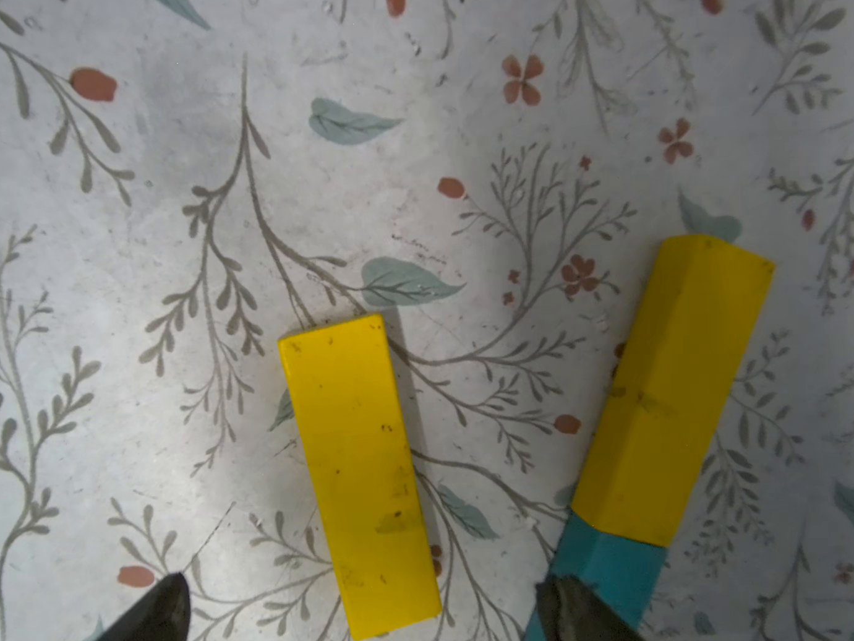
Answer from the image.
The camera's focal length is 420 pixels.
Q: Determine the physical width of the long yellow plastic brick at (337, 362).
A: 2.9 cm
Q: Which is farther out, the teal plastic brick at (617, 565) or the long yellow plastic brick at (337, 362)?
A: The teal plastic brick
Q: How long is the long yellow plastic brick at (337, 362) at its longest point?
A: 8.8 cm
